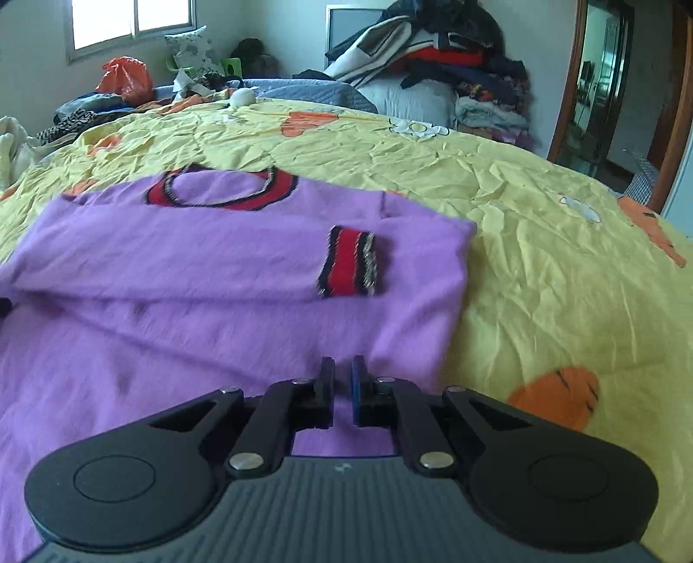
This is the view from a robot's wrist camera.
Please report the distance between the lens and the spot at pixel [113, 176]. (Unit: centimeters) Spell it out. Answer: Thirty-six centimetres.
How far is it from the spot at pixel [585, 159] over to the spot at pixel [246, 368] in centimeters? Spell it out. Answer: Four hundred two centimetres.
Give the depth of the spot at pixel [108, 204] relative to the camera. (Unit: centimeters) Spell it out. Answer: Thirty centimetres.
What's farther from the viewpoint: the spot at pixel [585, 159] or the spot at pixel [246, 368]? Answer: The spot at pixel [585, 159].
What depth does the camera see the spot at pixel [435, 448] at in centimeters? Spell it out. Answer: Six centimetres.
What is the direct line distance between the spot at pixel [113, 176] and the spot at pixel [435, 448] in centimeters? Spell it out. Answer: Fifty centimetres.
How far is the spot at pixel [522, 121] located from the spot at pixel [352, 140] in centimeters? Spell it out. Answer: One hundred sixty-four centimetres.
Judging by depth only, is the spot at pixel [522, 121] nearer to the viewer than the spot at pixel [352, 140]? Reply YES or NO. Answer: NO.
